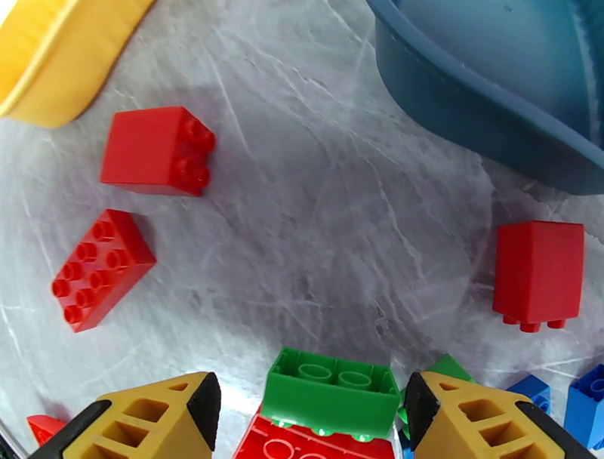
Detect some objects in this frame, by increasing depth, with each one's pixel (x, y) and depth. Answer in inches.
1. red toy brick: [540, 264]; 3.7 in
2. green toy brick: [315, 392]; 3.9 in
3. red toy brick: [164, 151]; 4.3 in
4. red toy brick: [263, 439]; 4.3 in
5. blue toy brick: [531, 386]; 4.3 in
6. red toy brick: [113, 255]; 4.7 in
7. blue plastic bin: [519, 84]; 4.8 in

